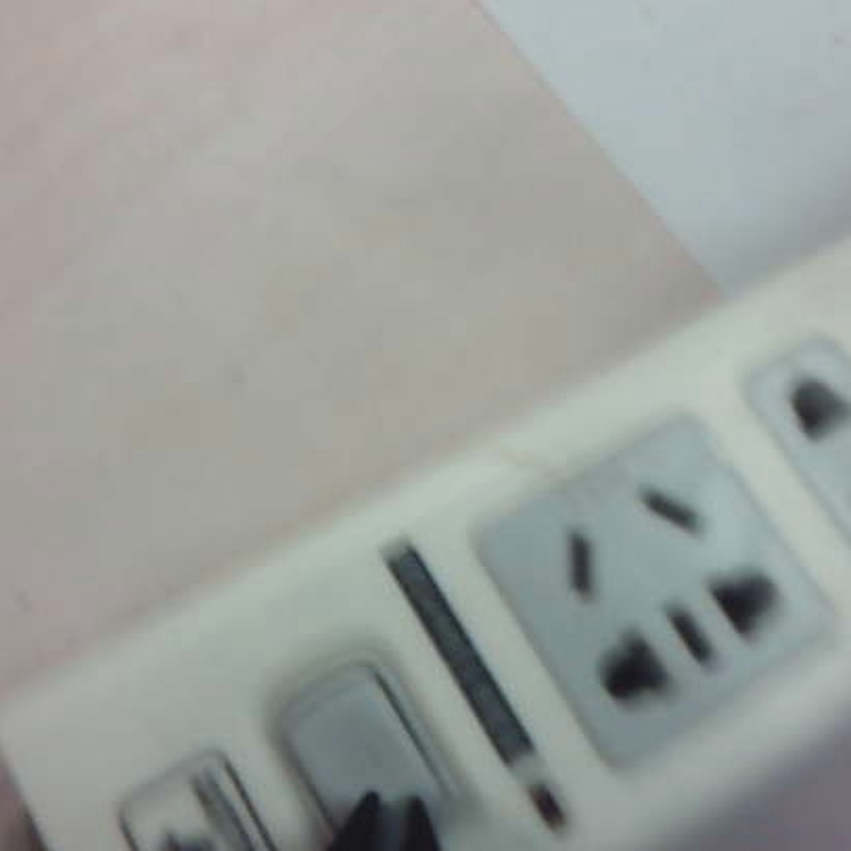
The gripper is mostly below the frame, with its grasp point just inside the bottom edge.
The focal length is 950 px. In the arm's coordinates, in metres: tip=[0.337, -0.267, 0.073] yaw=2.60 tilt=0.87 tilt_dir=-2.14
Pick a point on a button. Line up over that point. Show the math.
Button: pixel (356, 739)
Where the gripper would land: (392, 815)
Gap right in the picture ~ -0.005 m
Gap up in the picture ~ 0.008 m
Picture right, in the arm's axes = (cos(yaw), sin(yaw)) = (cos(2.60), sin(2.60)) = (-0.857, 0.516)
Picture up, in the arm's axes = (-sin(yaw), cos(yaw)) = (-0.516, -0.857)
Move = gap right * picture right + gap up * picture up = -0.005 * (-0.857, 0.516) + 0.008 * (-0.516, -0.857) = (0.000, -0.009) m
Target = tip + move = (0.337, -0.267) + (0.000, -0.009) = (0.337, -0.276) m
Distance to move = sqrt(0.000**2 + (-0.009)**2) = 0.009 m
Already lined up (within 0.02 m)? 0.009 < 0.02, so yes
